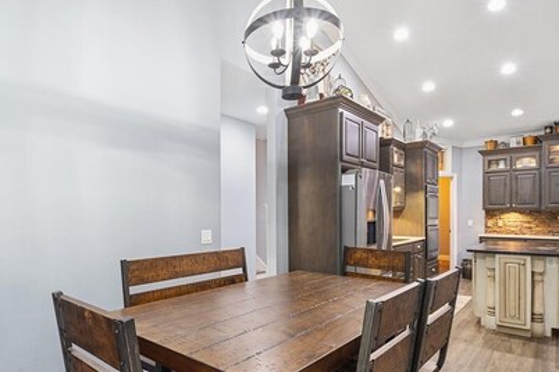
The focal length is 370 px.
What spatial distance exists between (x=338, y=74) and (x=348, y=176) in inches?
70.8

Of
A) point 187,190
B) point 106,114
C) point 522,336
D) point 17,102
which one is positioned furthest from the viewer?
point 522,336

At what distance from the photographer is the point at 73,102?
7.08 ft

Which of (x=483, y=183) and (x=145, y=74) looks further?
(x=483, y=183)

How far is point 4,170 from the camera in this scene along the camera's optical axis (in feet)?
6.03

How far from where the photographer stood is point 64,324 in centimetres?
103

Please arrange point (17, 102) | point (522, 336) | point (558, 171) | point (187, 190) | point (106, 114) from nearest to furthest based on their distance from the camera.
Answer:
point (17, 102), point (106, 114), point (187, 190), point (522, 336), point (558, 171)

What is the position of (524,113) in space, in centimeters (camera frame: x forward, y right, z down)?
(670, 398, -115)

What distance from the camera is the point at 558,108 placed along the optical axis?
6.49 m

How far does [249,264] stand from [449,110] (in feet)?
13.9

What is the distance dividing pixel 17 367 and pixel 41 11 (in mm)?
1980

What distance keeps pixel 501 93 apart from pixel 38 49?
622 cm

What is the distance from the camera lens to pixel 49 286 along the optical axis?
197cm

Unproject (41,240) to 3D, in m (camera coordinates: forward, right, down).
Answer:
(1.96, -1.36, 0.31)

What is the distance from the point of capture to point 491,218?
25.3 feet

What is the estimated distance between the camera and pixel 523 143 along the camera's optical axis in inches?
284

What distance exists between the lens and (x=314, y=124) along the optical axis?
375 cm

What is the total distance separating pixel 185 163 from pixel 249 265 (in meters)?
3.21

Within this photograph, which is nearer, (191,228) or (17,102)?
(17,102)

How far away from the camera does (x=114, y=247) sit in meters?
2.32

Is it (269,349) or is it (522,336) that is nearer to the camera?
(269,349)

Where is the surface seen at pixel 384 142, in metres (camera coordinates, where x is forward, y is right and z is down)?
(5.18, 1.36, -0.55)

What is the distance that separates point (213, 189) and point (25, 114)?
1429mm
